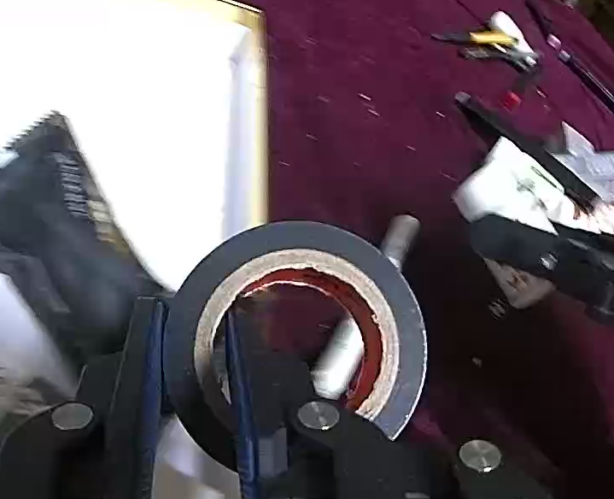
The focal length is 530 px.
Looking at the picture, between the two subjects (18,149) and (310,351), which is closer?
(18,149)

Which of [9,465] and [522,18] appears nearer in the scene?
[9,465]

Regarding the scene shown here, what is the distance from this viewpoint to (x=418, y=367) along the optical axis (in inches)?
4.81

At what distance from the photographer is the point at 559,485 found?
0.248m

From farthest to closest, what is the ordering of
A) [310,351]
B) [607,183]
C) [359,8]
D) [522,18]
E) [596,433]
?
[522,18]
[359,8]
[607,183]
[596,433]
[310,351]

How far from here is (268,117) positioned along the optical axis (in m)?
0.311

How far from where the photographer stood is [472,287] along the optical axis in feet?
0.990

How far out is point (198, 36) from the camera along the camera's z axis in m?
0.300

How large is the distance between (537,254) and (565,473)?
0.487ft

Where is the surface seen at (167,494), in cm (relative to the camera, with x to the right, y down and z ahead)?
(-3.8, 7.5, 14.3)

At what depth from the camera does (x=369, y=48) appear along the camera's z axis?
0.412 meters

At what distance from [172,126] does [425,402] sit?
0.192 metres

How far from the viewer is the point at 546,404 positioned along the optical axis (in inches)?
10.85

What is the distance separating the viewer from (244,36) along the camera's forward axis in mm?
302

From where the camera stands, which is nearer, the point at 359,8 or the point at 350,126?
the point at 350,126

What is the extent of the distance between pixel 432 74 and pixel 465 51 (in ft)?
0.267

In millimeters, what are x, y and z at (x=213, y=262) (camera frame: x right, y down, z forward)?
(-21, 3, 121)

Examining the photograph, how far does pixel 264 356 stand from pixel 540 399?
0.237m

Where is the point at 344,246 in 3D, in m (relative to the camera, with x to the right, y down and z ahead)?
(0.009, -0.001, 0.128)

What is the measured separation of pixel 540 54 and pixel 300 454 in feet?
1.942

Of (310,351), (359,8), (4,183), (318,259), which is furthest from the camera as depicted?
(359,8)

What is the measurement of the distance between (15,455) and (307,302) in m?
0.189

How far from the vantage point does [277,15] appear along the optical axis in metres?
0.383
